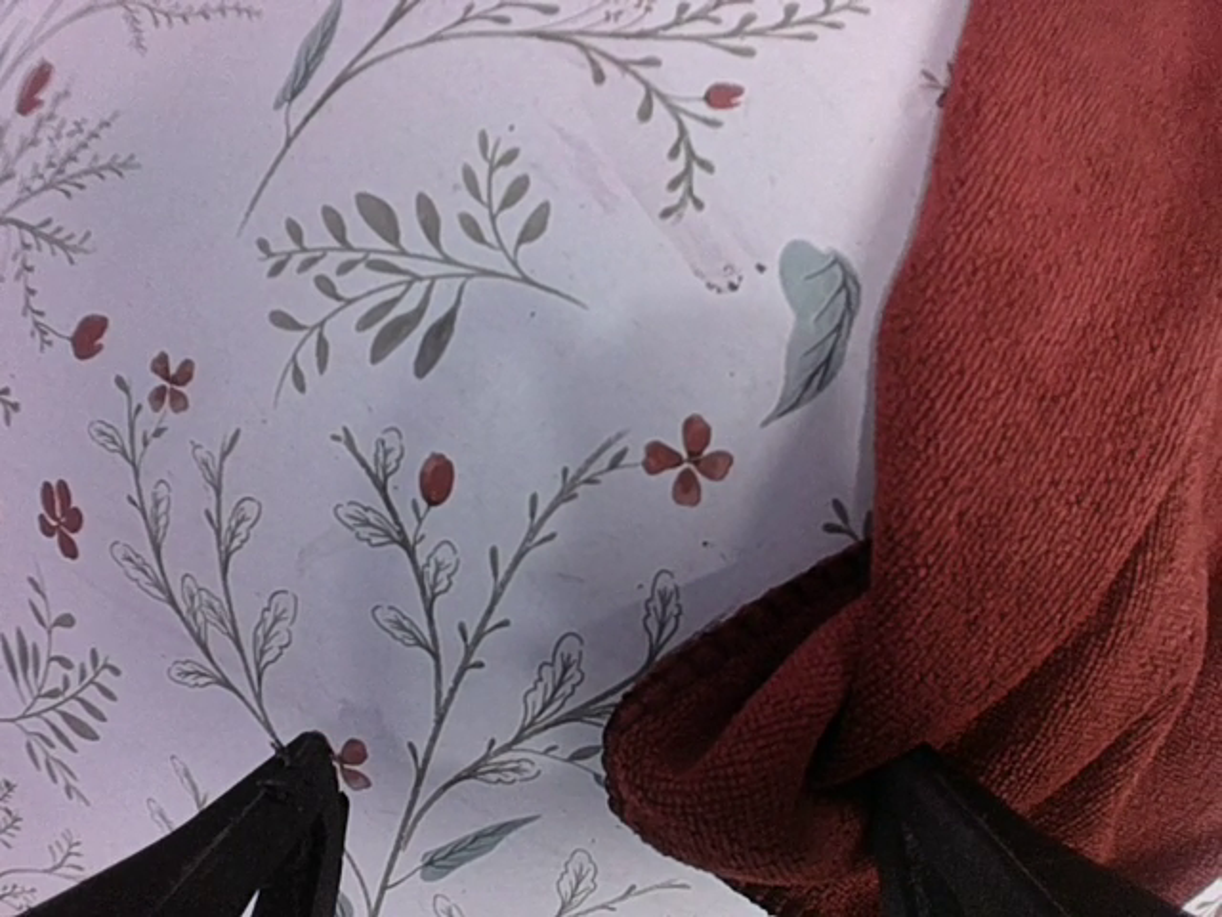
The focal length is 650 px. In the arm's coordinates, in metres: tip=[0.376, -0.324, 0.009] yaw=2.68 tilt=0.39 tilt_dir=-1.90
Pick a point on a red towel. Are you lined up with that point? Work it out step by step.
Red towel: at (1028, 629)
Where the gripper would land: (607, 778)
Offset right in the image ≈ 0.061 m
Offset up in the image ≈ 0.027 m
Image right, in the arm's axes = (cos(yaw), sin(yaw)) = (cos(2.68), sin(2.68)) = (-0.895, 0.445)
Image up, in the arm's axes = (-sin(yaw), cos(yaw)) = (-0.445, -0.895)
Move = offset right × image right + offset up × image up = 0.061 × (-0.895, 0.445) + 0.027 × (-0.445, -0.895) = (-0.067, 0.003) m
New position = tip + move = (0.376, -0.324) + (-0.067, 0.003) = (0.309, -0.321) m
Length of the move = √((-0.067)² + 0.003²) = 0.067 m
Lined up (within 0.02 m)? 0.067 ≥ 0.02, so no
